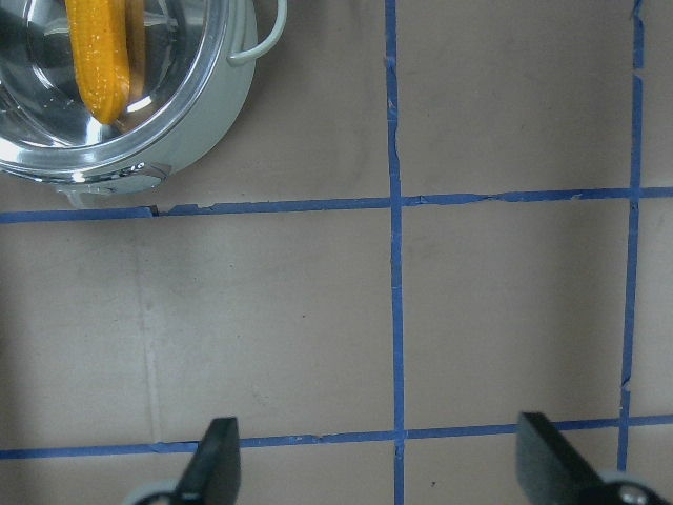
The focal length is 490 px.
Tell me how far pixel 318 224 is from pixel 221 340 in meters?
0.149

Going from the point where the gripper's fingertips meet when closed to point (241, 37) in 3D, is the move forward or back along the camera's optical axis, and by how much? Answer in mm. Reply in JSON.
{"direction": "forward", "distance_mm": 178}

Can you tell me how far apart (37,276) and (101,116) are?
0.188 m

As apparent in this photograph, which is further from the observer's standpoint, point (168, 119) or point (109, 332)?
point (109, 332)

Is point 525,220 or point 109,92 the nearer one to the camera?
point 109,92

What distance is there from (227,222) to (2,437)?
1.035 feet

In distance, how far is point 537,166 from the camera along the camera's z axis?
47.3 centimetres

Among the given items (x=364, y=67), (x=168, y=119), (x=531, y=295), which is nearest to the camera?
(x=168, y=119)

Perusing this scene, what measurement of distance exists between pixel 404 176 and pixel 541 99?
14.8cm

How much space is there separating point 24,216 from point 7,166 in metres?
0.137

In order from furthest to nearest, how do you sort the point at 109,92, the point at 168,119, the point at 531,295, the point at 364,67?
the point at 531,295 → the point at 364,67 → the point at 109,92 → the point at 168,119

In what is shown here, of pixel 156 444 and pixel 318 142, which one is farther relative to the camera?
pixel 156 444

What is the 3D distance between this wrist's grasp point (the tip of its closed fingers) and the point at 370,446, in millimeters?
373

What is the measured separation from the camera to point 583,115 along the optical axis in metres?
0.468

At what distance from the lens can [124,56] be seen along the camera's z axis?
0.381 m

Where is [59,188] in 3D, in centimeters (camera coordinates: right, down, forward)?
(-20.4, -4.7, 35.7)

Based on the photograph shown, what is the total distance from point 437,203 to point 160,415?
34.7cm

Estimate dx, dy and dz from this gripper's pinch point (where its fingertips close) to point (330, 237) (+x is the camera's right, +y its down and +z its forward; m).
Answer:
(-0.020, -0.073, 0.315)

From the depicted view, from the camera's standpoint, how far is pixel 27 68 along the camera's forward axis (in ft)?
1.304

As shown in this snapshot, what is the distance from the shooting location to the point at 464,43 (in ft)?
1.492

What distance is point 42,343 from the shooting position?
1.565 feet

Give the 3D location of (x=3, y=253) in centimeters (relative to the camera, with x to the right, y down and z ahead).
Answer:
(-32.0, 0.0, 46.4)

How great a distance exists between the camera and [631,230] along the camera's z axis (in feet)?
1.591

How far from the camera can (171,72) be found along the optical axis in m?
0.408

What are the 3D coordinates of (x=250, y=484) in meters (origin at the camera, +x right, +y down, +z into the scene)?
(-0.091, 0.239, 0.505)

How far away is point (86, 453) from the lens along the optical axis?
1.620ft

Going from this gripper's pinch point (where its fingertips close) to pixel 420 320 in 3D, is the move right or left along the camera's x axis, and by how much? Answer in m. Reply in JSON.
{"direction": "right", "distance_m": 0.069}
